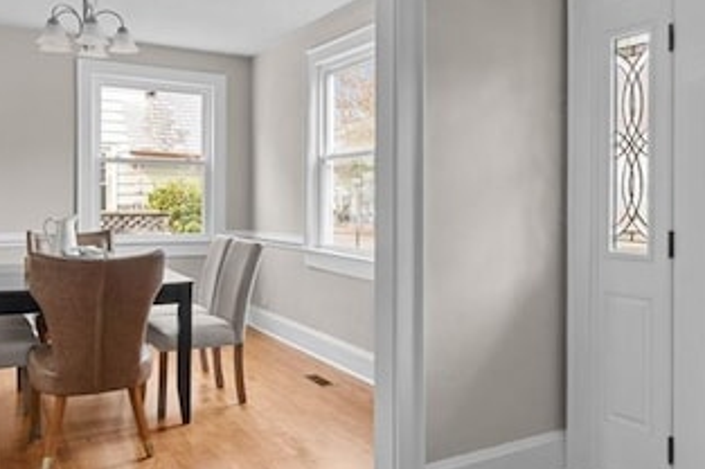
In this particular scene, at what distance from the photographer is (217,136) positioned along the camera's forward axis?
6.52m

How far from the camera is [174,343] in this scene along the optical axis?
12.8 feet

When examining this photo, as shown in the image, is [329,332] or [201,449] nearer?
[201,449]

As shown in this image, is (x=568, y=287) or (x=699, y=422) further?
(x=568, y=287)

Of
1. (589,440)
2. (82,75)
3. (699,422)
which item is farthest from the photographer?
(82,75)

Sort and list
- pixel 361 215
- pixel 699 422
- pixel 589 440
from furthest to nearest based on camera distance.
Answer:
pixel 361 215 > pixel 589 440 > pixel 699 422

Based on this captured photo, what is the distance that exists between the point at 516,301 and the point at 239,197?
4216mm

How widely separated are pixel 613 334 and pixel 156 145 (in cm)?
470

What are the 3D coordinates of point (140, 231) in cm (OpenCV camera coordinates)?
(-182, -3, 633)

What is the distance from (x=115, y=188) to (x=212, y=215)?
2.81 ft

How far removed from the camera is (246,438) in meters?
3.56

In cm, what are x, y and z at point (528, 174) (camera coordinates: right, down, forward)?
(75, -25, 289)

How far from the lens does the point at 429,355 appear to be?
2.66 m

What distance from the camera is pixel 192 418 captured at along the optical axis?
12.8ft

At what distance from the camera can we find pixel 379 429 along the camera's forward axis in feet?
8.77

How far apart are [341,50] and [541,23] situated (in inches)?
91.7

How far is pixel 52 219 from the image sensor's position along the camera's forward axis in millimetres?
5574

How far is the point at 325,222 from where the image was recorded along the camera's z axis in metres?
5.39

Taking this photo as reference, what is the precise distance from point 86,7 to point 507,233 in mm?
3049

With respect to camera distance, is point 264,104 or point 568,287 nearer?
point 568,287

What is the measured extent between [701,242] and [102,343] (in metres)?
2.50

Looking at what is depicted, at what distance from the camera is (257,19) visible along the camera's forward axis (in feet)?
17.3

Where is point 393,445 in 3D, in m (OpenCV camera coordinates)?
(0.16, 0.79, 2.60)
